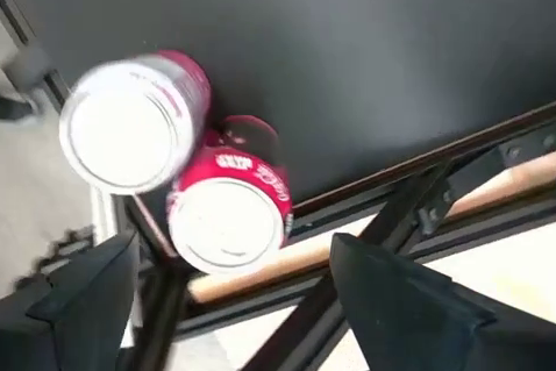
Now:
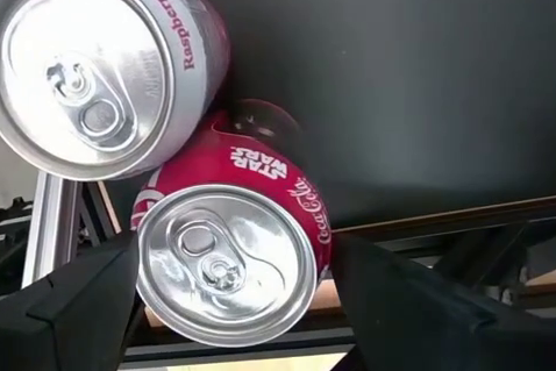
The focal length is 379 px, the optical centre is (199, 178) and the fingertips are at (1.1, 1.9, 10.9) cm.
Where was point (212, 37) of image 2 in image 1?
[191, 90]
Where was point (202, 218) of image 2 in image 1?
[207, 199]
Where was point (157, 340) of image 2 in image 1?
[203, 310]
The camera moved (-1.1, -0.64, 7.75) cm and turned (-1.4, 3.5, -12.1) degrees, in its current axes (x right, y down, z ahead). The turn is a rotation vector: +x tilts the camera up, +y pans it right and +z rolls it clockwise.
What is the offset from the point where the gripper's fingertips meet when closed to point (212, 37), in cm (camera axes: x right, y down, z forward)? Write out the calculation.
Same point in image 1: (191, 90)
Lens distortion: small
Without the rotation = (191, 90) rotated by (1.4, -3.5, 12.1) degrees = (188, 78)
Disparity in y = 78 − 37 = 41 px
Pixels from centre = 78 − 178 = -100 px
Depth = (focal length × move down − pixels from centre × move ahead) / disparity = (379 × (-0.64) − (-100) × 7.75) / 41 = (-242.56 − (-775)) / 41 = 532.44 / 41 = 13.0 cm
Right of the camera = (x − centre x) × depth / focal length = (212 − 199) × 13.0 / 379 = 0.4 cm
Down from the camera = (y − centre y) × depth / focal length = (37 − 178) × 13.0 / 379 = -4.8 cm
Offset = (right, down, depth) − fingertips = (0.4, -4.8, 13.0) − (1.1, 1.9, 10.9) = (-0.7, -6.7, 2.1) cm
Would closing now pinch that exact spot? no
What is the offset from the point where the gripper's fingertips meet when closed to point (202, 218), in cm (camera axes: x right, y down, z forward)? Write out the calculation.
Same point in image 1: (207, 199)
Lens distortion: small
Without the rotation = (207, 199) rotated by (1.4, -3.5, 12.1) degrees = (180, 189)
Disparity in y = 189 − 218 = -29 px
Pixels from centre = 189 − 178 = 11 px
Depth = (focal length × move down − pixels from centre × move ahead) / disparity = (379 × (-0.64) − 11 × 7.75) / (-29) = (-242.56 − 85.25) / (-29) = -327.81 / (-29) = 11.3 cm
Right of the camera = (x − centre x) × depth / focal length = (202 − 199) × 11.3 / 379 = 0.1 cm
Down from the camera = (y − centre y) × depth / focal length = (218 − 178) × 11.3 / 379 = 1.2 cm
Offset = (right, down, depth) − fingertips = (0.1, 1.2, 11.3) − (1.1, 1.9, 10.9) = (-1.0, -0.7, 0.4) cm
Would closing now pinch that exact spot? maybe
